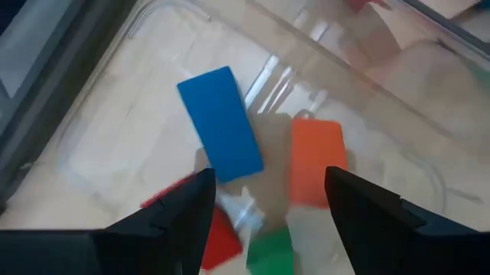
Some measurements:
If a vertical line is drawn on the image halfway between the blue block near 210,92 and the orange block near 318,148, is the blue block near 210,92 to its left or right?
left
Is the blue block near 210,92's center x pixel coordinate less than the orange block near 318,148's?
yes
